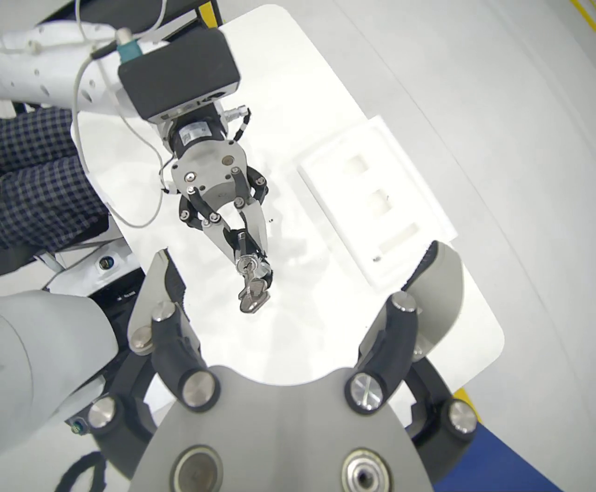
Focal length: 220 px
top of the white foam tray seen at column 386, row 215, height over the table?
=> It reaches 3.6 cm.
